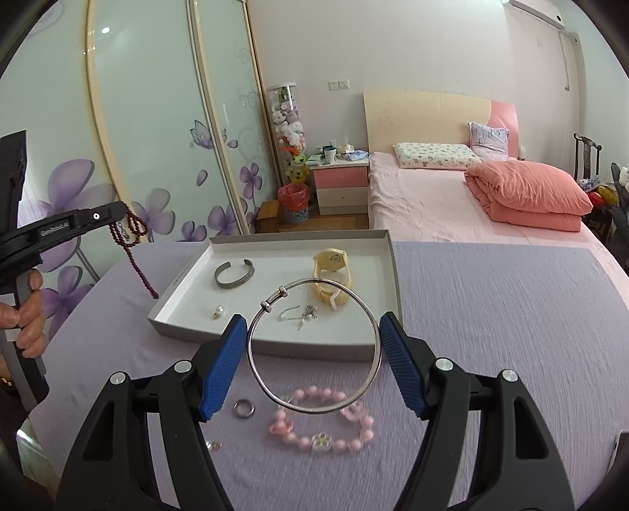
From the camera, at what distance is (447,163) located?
4.744 feet

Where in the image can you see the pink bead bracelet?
[354, 436]

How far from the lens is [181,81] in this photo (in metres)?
0.94

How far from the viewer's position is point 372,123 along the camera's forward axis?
5.899ft

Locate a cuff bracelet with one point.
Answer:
[235, 272]

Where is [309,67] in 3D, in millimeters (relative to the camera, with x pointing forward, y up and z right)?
(1647, 1636, -38)

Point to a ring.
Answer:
(244,409)

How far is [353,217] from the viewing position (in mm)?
1972

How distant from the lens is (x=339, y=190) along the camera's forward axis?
1935 millimetres

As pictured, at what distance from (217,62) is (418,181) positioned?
1.58m

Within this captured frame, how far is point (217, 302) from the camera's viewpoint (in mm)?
332

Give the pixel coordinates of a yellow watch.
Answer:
(330, 275)

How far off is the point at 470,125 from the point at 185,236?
2.26 m

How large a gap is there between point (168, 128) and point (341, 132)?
1.49 m

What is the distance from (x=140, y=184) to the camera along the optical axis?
82.8cm

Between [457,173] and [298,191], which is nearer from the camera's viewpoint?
[457,173]

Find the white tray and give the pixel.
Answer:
(392, 283)

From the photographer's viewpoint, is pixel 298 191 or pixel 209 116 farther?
pixel 298 191

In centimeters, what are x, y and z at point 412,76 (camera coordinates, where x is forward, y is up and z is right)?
(151.1, 151.9, 83.5)

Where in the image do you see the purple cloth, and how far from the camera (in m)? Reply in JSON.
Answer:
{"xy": [491, 315], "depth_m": 0.237}

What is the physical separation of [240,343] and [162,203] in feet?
3.77

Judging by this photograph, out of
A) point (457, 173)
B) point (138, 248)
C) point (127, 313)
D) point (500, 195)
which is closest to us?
point (127, 313)

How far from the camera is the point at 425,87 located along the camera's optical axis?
60.54 inches
